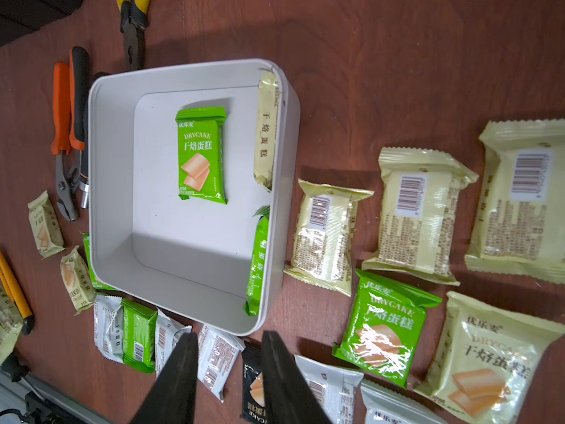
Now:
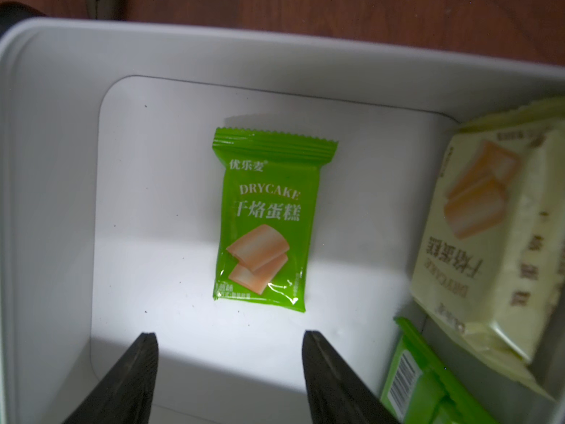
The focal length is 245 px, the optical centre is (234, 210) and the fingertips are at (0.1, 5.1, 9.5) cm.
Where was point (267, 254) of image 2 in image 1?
[200, 168]
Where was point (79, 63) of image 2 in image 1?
[120, 92]
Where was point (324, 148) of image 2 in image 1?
[217, 111]
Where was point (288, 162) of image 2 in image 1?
[203, 120]
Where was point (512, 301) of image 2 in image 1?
[261, 154]
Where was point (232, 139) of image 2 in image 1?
[182, 114]
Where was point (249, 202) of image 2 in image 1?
[189, 142]
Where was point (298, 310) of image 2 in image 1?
[222, 202]
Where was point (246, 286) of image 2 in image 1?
[192, 187]
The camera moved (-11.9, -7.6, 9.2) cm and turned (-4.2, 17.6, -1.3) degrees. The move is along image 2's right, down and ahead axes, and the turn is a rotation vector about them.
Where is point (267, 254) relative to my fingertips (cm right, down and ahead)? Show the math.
Same point in image 1: (200, 168)
Lens distortion: small
With the camera's turn undone = (200, 168) rotated by (4.2, -17.6, 1.3) degrees = (117, 142)
Disparity in x = 117 − 267 = -150 px
Pixels from centre = 117 − 234 = -117 px
Depth = (focal length × move right − pixels from centre × move ahead) ÷ disparity = (245 × (-11.9) − (-117) × 9.2) ÷ (-150) = (-2915.5 − (-1076.4)) ÷ (-150) = -1839.1 ÷ (-150) = 12.3 cm
Right of the camera ≈ 1.7 cm
Down from the camera ≈ 2.0 cm
Offset = (right, down, depth) − fingertips = (1.7, 2.0, 12.3) − (0.1, 5.1, 9.5) = (1.6, -3.1, 2.8) cm
Between the fingers? no
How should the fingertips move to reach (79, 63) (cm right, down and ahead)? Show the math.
Same point in image 1: (120, 92)
Lens distortion: small
With the camera's turn undone = (120, 92) rotated by (4.2, -17.6, 1.3) degrees = (4, 33)
Disparity in x = 4 − 79 = -75 px
Pixels from centre = 4 − 234 = -230 px
Depth = (focal length × move right − pixels from centre × move ahead) ÷ disparity = (245 × (-11.9) − (-230) × 9.2) ÷ (-75) = (-2915.5 − (-2116)) ÷ (-75) = -799.5 ÷ (-75) = 10.7 cm
Right of the camera ≈ -6.8 cm
Down from the camera ≈ -6.0 cm
Offset = (right, down, depth) − fingertips = (-6.8, -6.0, 10.7) − (0.1, 5.1, 9.5) = (-6.9, -11.1, 1.2) cm
Between the fingers? no
